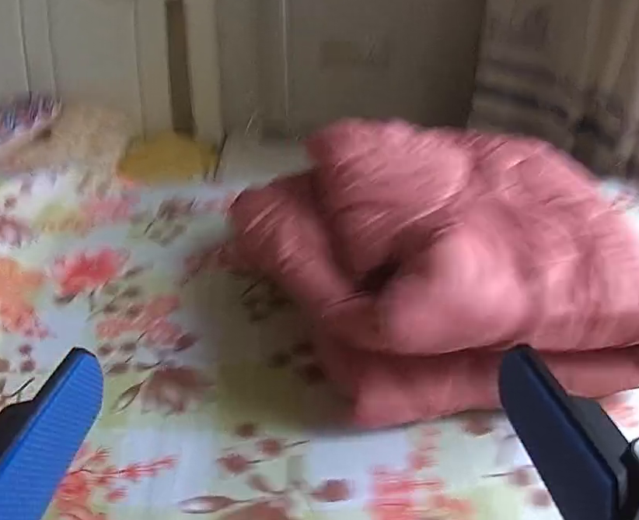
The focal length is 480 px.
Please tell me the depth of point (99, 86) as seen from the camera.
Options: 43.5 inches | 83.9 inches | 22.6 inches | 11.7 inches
43.5 inches
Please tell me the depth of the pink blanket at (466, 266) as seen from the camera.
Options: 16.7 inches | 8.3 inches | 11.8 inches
8.3 inches
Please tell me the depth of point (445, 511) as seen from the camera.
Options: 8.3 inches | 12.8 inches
8.3 inches
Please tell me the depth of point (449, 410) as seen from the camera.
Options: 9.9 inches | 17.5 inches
9.9 inches
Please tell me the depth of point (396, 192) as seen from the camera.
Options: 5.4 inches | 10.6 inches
10.6 inches
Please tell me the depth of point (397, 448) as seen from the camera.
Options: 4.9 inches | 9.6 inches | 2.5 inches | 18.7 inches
9.6 inches
